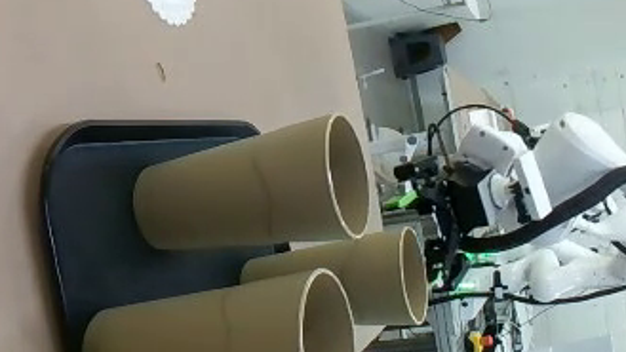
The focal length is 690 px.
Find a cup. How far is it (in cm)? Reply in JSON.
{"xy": [261, 347], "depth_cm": 36.2}
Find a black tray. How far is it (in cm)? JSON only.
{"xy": [105, 267], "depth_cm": 45.8}
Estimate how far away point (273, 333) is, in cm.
36.1
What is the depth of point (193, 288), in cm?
57.0
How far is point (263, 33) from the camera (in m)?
0.775
